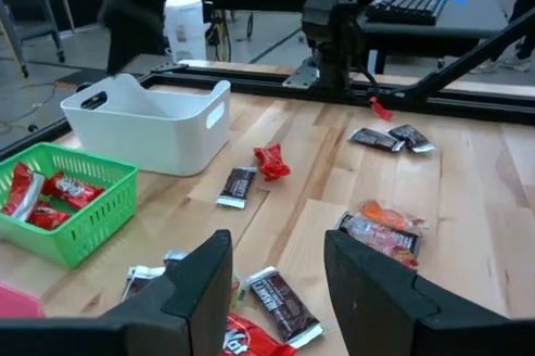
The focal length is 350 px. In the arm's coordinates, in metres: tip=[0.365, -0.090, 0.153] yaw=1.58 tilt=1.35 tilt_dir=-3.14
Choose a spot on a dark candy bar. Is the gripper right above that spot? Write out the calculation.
Dark candy bar: pixel (301, 328)
Going straight down, the gripper lands: below the picture
Gap right in the picture ≈ 0.031 m
Gap up in the picture ≈ 0.075 m
Picture right, in the arm's axes = (cos(yaw), sin(yaw)) = (cos(1.58), sin(1.58)) = (-0.009, 1.000)
Picture up, in the arm's axes = (-sin(yaw), cos(yaw)) = (-1.000, -0.009)
Move = gap right × picture right + gap up × picture up = 0.031 × (-0.009, 1.000) + 0.075 × (-1.000, -0.009) = (-0.075, 0.030) m
Goal = tip + move = (0.365, -0.090) + (-0.075, 0.030) = (0.290, -0.060) m
Length of the move = √((-0.075)² + 0.030²) = 0.081 m
Lined up (within 0.02 m)? 0.081 ≥ 0.02, so no
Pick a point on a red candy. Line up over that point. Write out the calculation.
Red candy: pixel (274, 168)
Going straight down, the gripper lands: below the picture
Gap right in the picture ≈ 0.023 m
Gap up in the picture ≈ 0.273 m
Picture right, in the arm's axes = (cos(yaw), sin(yaw)) = (cos(1.58), sin(1.58)) = (-0.009, 1.000)
Picture up, in the arm's axes = (-sin(yaw), cos(yaw)) = (-1.000, -0.009)
Move = gap right × picture right + gap up × picture up = 0.023 × (-0.009, 1.000) + 0.273 × (-1.000, -0.009) = (-0.273, 0.021) m
Goal = tip + move = (0.365, -0.090) + (-0.273, 0.021) = (0.092, -0.069) m
Length of the move = √((-0.273)² + 0.021²) = 0.274 m
Already lined up (within 0.02 m)? 0.274 ≥ 0.02, so no
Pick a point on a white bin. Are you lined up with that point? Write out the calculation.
White bin: pixel (161, 130)
Going straight down, the gripper lands: below the picture
Gap right in the picture ≈ -0.106 m
Gap up in the picture ≈ 0.288 m
Picture right, in the arm's axes = (cos(yaw), sin(yaw)) = (cos(1.58), sin(1.58)) = (-0.009, 1.000)
Picture up, in the arm's axes = (-sin(yaw), cos(yaw)) = (-1.000, -0.009)
Move = gap right × picture right + gap up × picture up = -0.106 × (-0.009, 1.000) + 0.288 × (-1.000, -0.009) = (-0.287, -0.109) m
Goal = tip + move = (0.365, -0.090) + (-0.287, -0.109) = (0.078, -0.199) m
Length of the move = √((-0.287)² + (-0.109)²) = 0.307 m
Lined up (within 0.02 m)? 0.307 ≥ 0.02, so no
